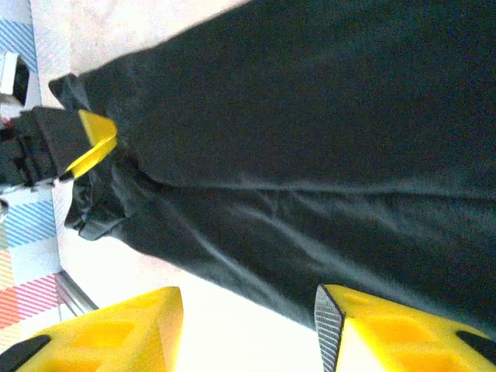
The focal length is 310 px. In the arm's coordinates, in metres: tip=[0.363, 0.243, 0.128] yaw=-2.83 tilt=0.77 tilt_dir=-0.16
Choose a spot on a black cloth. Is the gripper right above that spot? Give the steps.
Black cloth: at (307, 145)
Where the gripper would land: (373, 227)
Gap right in the image ≈ -0.043 m
Gap up in the image ≈ 0.047 m
Image right, in the arm's axes = (cos(yaw), sin(yaw)) = (cos(-2.83), sin(-2.83)) = (-0.952, -0.307)
Image up, in the arm's axes = (-sin(yaw), cos(yaw)) = (0.307, -0.952)
Move = gap right × image right + gap up × image up = -0.043 × (-0.952, -0.307) + 0.047 × (0.307, -0.952) = (0.055, -0.032) m
New position = tip + move = (0.363, 0.243) + (0.055, -0.032) = (0.418, 0.211) m
Length of the move = √(0.055² + (-0.032)²) = 0.064 m
Lined up (within 0.02 m)? 0.064 ≥ 0.02, so no
